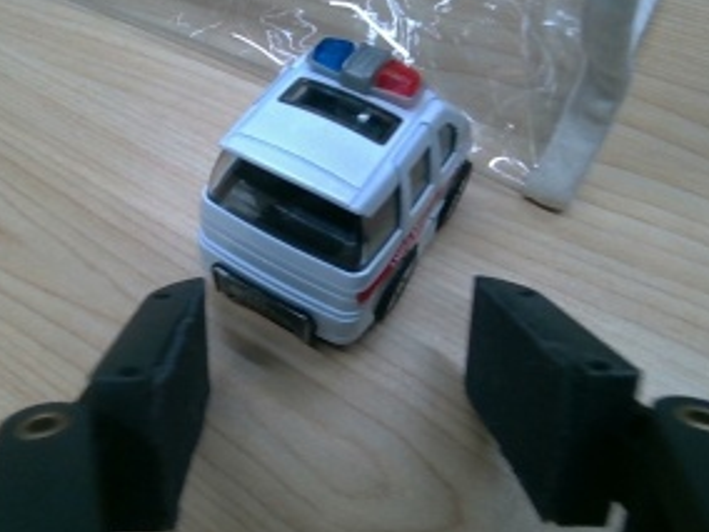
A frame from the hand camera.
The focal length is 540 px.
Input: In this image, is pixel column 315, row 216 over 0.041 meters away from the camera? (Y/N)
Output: Y.
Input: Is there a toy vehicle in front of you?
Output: Yes, there is a toy vehicle in front of you.
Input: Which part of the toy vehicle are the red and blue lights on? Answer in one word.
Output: Roof
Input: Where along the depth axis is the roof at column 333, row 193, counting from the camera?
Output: 0.094 meters.
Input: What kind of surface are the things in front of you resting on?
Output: They are resting on a light surface with a wood grain.
